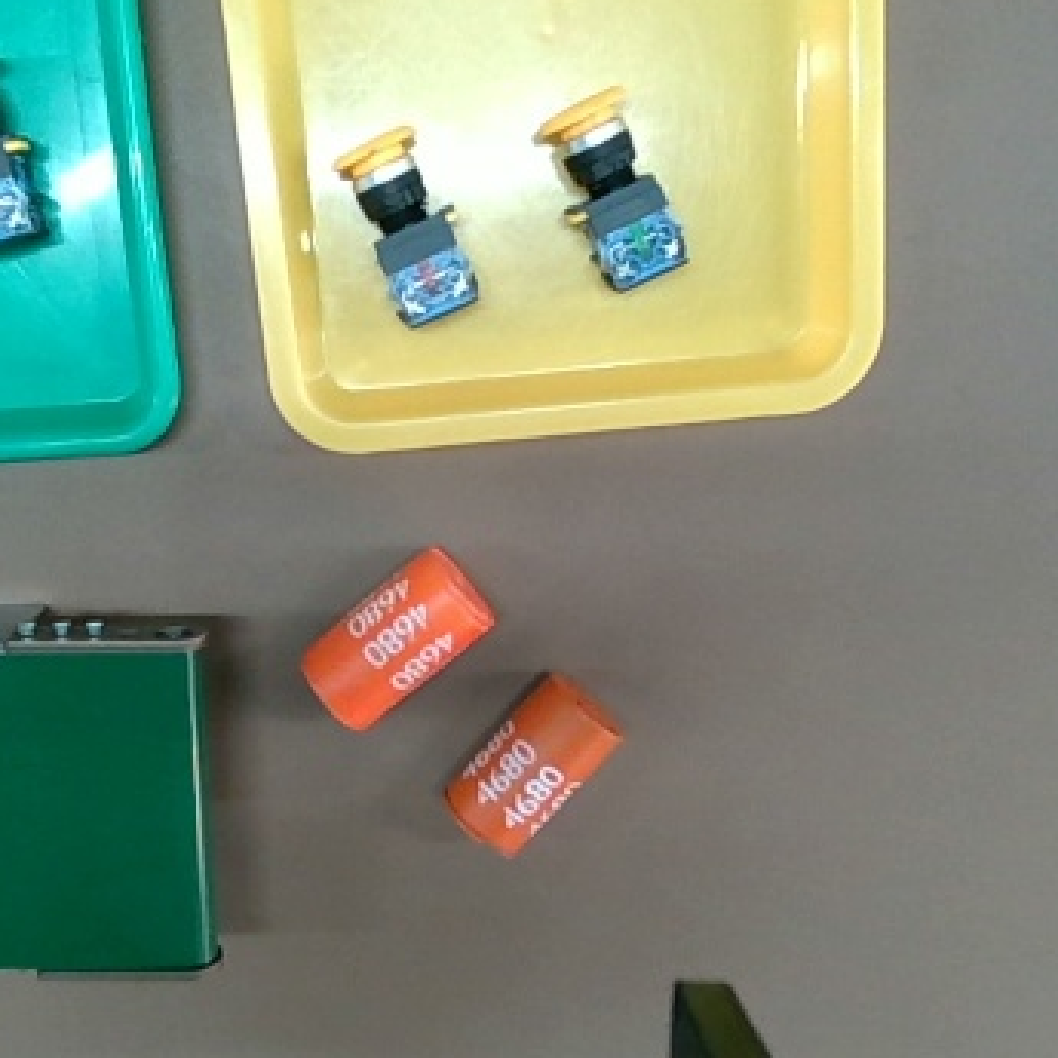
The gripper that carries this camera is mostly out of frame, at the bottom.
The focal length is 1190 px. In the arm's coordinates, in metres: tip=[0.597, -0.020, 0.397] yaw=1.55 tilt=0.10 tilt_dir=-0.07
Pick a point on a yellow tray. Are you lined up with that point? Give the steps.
Yellow tray: at (559, 387)
Spot straight below the gripper: (384, 523)
Error right in the picture ≈ 0.081 m
Error up in the picture ≈ 0.063 m
Picture right, in the arm's axes = (cos(yaw), sin(yaw)) = (cos(1.55), sin(1.55)) = (0.021, 1.000)
Picture up, in the arm's axes = (-sin(yaw), cos(yaw)) = (-1.000, 0.021)
Move = error right · picture right + error up · picture up = 0.081 · (0.021, 1.000) + 0.063 · (-1.000, 0.021) = (-0.061, 0.082) m
New position = tip + move = (0.597, -0.020) + (-0.061, 0.082) = (0.536, 0.062) m
Distance to move = √((-0.061)² + 0.082²) = 0.102 m
Lined up (within 0.02 m)? 0.102 ≥ 0.02, so no
